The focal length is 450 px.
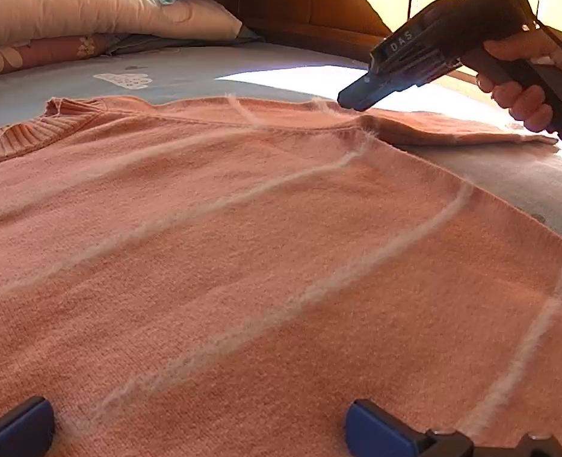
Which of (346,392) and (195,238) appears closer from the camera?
(346,392)

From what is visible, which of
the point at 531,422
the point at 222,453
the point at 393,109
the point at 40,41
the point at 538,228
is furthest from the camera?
the point at 40,41

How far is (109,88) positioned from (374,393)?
513 millimetres

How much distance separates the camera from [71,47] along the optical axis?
0.784m

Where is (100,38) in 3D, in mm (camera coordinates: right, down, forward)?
(-351, -408, 820)

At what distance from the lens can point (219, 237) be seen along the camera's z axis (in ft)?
0.747

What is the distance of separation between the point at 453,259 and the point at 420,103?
17.77 inches

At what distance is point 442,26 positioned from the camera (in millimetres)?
279

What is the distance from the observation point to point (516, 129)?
1.942 ft

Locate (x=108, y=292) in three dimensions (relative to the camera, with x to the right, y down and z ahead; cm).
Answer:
(-7.5, 2.7, 18.4)

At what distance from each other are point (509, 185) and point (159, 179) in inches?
12.27

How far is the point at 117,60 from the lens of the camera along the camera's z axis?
75.1cm

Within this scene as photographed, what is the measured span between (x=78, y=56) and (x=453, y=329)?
34.33 inches

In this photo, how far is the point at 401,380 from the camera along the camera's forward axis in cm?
15.9

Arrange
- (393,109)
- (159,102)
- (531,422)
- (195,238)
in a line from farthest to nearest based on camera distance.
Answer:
(393,109) → (159,102) → (195,238) → (531,422)

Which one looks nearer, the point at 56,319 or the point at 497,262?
the point at 56,319

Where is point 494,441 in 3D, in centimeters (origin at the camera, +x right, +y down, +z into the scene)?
(8.1, 7.2, 13.7)

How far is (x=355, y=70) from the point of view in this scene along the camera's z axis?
79.5 cm

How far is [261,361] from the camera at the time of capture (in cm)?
15.8

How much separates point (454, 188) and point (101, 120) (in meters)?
0.297

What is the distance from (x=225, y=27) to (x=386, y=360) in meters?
0.931

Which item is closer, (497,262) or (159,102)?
(497,262)

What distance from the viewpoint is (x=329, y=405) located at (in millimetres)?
145
